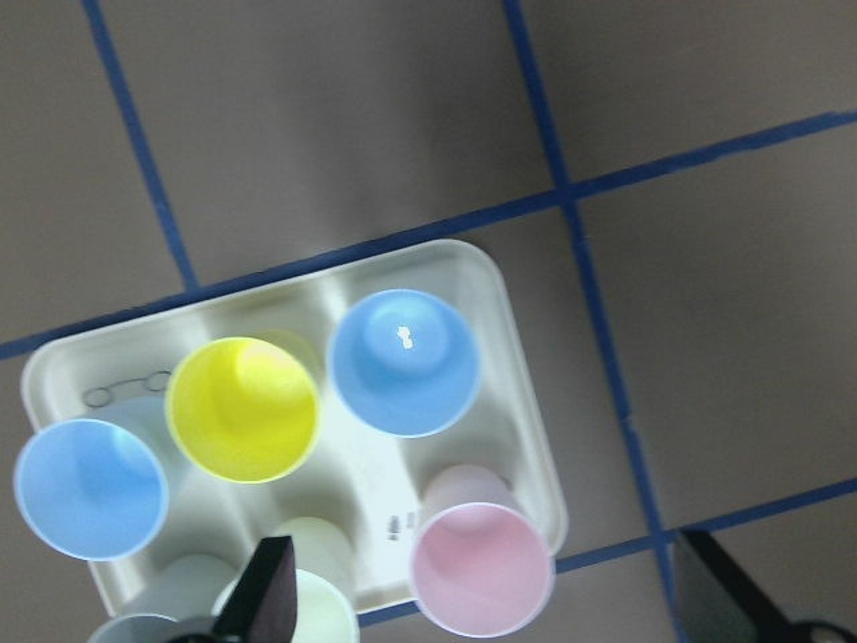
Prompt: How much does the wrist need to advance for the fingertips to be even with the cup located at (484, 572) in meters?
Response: approx. 0.178 metres

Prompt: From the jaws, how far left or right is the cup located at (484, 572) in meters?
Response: 0.015 metres to the right

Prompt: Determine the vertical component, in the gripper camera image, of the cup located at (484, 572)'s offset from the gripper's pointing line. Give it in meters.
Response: 0.103 metres down

